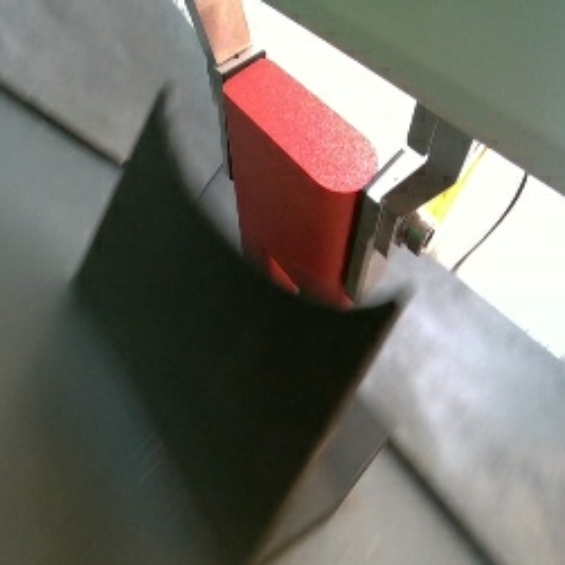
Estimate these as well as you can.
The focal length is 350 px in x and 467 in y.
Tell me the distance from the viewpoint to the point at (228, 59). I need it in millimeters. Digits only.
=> 182
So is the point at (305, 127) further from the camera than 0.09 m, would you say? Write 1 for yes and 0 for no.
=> 1
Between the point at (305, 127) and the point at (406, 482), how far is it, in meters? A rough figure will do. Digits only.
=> 0.21
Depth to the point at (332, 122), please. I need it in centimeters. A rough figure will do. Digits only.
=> 16
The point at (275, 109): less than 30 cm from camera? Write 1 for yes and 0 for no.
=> 1
